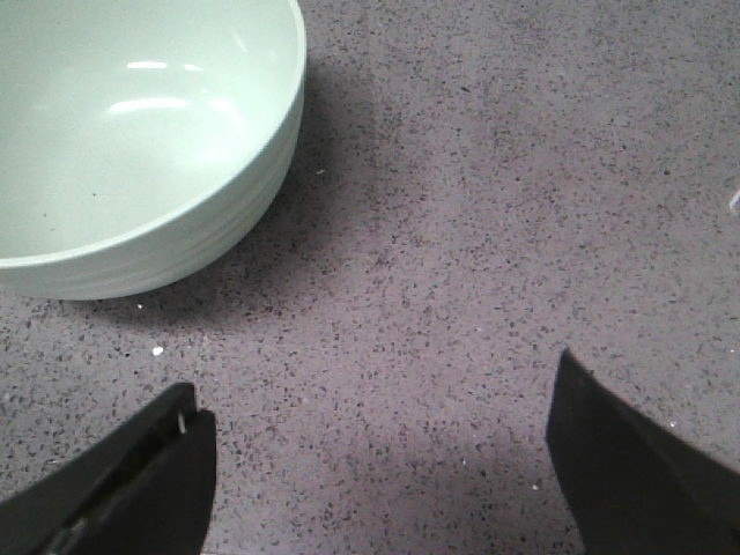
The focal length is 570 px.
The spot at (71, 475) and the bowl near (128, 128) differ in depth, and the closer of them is the spot at (71, 475).
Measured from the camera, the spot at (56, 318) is 28.4 cm away.
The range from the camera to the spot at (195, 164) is 31.7 cm.
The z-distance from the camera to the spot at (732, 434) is 24.7 cm.
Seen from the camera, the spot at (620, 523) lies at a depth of 8.7 cm.
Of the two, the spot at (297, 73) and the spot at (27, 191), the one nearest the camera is the spot at (297, 73).
